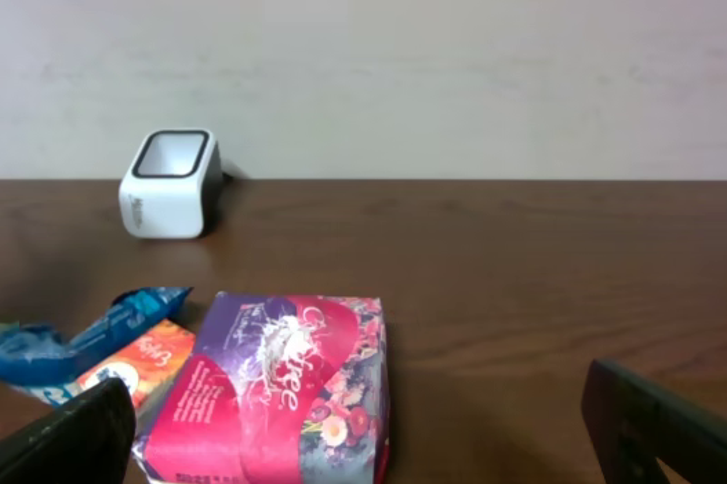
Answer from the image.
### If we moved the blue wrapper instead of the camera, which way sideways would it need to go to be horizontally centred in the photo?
Right.

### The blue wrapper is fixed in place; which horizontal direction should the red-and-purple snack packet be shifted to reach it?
Left.

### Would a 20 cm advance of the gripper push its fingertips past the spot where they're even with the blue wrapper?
Yes.

